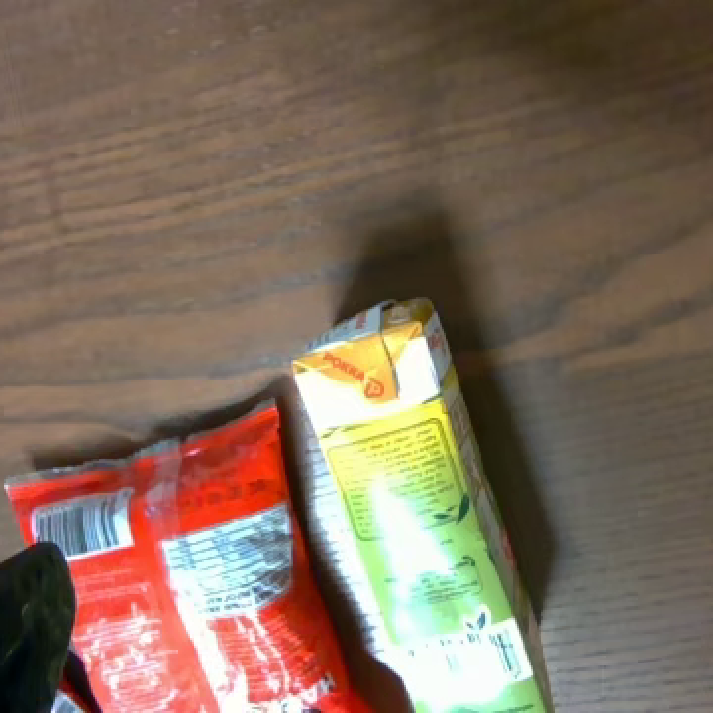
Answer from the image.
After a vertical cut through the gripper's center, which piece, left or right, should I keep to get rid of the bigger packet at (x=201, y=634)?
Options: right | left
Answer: right
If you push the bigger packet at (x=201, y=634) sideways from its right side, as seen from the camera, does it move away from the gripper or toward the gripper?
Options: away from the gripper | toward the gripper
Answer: away from the gripper
